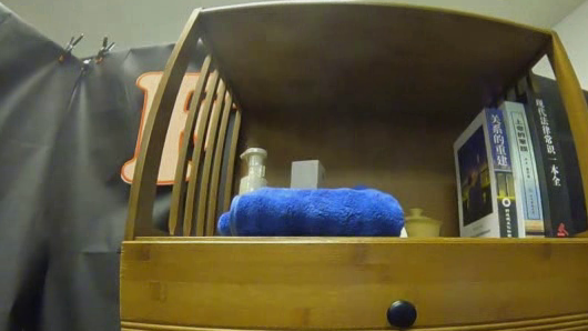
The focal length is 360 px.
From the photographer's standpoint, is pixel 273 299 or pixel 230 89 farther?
pixel 230 89

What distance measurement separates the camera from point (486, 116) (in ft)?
1.575

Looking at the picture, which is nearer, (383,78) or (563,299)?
(563,299)

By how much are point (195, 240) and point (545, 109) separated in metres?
0.513

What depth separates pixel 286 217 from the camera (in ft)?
1.112

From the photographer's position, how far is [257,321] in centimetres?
27.5

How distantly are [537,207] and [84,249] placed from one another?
2.735ft

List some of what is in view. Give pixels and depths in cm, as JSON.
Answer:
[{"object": "folded blue towel", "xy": [311, 211], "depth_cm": 33.8}, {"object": "wooden shoe cabinet", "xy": [373, 290], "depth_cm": 27.1}]

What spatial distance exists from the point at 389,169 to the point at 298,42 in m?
0.332

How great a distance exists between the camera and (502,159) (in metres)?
0.440

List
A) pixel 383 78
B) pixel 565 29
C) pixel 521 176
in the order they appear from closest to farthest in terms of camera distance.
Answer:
pixel 521 176, pixel 383 78, pixel 565 29

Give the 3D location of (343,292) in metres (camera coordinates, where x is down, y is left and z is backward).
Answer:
(0.119, -0.039, -0.274)

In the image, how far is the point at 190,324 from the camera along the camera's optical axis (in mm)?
281

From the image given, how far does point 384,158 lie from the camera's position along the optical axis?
0.704m

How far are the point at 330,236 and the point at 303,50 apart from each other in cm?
40.3

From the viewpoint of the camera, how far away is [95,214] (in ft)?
2.283

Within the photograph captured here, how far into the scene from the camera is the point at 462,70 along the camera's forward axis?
0.569 meters

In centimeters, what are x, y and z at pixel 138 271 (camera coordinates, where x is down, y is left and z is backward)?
(10.4, 15.6, -30.9)
